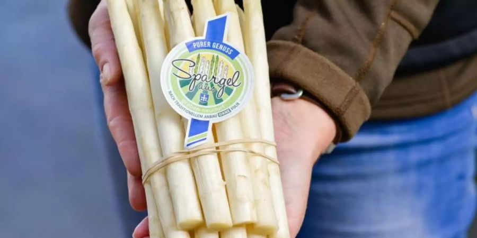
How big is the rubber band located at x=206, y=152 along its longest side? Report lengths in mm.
Roughly 100 millimeters.
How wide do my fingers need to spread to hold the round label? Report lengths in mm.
Roughly 72 millimeters.
